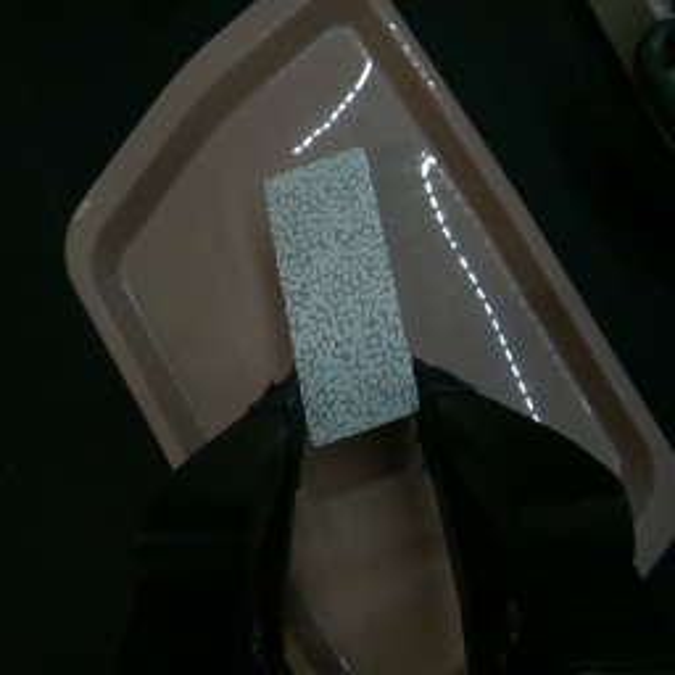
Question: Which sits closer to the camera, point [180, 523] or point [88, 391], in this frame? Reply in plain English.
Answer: Between point [88, 391] and point [180, 523], the nearer to the camera turns out to be point [180, 523].

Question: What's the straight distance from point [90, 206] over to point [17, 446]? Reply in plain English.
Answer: The distance separating point [90, 206] and point [17, 446] is roughly 0.080m.

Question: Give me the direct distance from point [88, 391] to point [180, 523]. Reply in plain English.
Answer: The actual distance between point [88, 391] and point [180, 523] is close to 0.122m.

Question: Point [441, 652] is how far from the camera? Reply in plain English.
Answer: The camera sees point [441, 652] at a depth of 0.157m.

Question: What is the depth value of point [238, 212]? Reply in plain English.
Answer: Point [238, 212] appears at a camera distance of 0.169m.

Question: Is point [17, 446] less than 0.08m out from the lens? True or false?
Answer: False.

